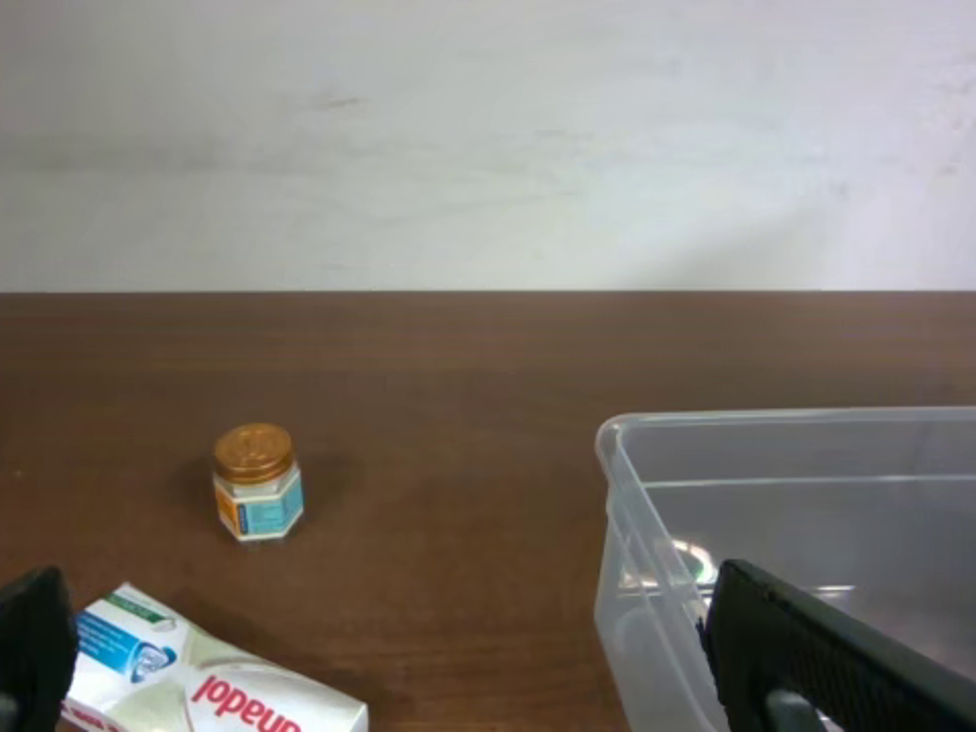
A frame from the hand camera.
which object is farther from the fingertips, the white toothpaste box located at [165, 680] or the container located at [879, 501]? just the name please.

the container

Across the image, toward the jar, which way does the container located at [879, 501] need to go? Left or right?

left

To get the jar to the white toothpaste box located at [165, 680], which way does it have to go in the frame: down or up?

down

